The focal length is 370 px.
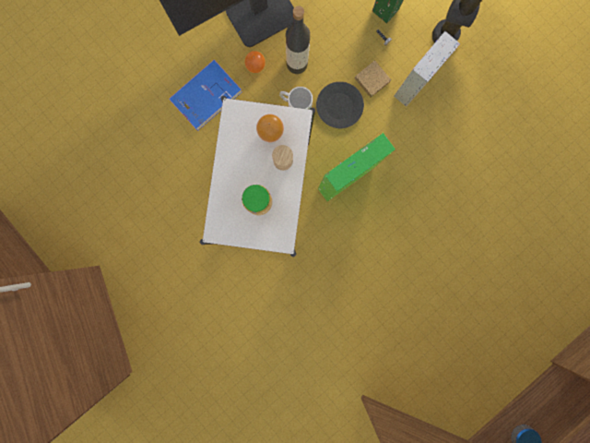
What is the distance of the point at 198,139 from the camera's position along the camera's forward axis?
4.229ft

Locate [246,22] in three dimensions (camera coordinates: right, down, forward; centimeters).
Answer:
(-17.1, -70.1, 130.0)

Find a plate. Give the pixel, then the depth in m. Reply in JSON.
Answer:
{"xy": [339, 104], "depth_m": 1.295}

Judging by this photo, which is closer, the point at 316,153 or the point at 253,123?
the point at 253,123

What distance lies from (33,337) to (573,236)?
1657mm

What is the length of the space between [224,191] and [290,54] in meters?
0.539

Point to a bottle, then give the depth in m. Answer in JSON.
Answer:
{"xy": [297, 42], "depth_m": 1.105}

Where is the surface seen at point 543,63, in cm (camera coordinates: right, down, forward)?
(88.5, -56.3, 131.4)

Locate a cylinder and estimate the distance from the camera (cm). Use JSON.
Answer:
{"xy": [282, 157], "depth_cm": 89.1}

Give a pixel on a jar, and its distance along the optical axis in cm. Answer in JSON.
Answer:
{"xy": [256, 199], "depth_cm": 85.0}

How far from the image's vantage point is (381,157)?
1011mm

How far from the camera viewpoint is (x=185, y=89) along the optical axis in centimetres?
127.4

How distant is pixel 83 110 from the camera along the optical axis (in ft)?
4.233

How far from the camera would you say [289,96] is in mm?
1221

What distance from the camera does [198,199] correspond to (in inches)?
50.35

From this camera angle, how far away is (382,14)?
1.291 m

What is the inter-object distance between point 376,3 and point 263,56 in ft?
1.414

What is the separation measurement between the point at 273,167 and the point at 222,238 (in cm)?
22.3

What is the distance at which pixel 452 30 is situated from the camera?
1233 millimetres
